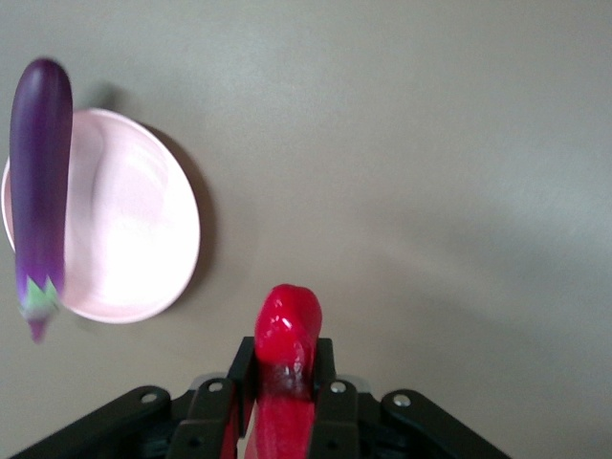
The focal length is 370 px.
How far into the scene is the spot at pixel (464, 226), counting from the camera in inches? Number only.
12.4

How far apart are the pink plate near (143, 240) and the eggplant near (40, 182) in real space, point to point in inches? Number only.
3.8

Find the distance between the spot at pixel (247, 166) and the spot at pixel (382, 337). (in inches) Number only.
8.0

Estimate the true distance between the red chili pepper near (287, 335) and the spot at pixel (462, 152). (in inches) Number only.
9.3

As seen in the photo, which lies farther from the camera: the red chili pepper near (287, 335) or the spot at pixel (382, 337)?
spot at pixel (382, 337)

Tell me how far into the scene the eggplant near (40, 182) sits, measured from the camera. (in inches) Number only.
11.6

Which object, the spot at pixel (447, 225) or the spot at pixel (149, 334), has more distance to the camera?
spot at pixel (149, 334)

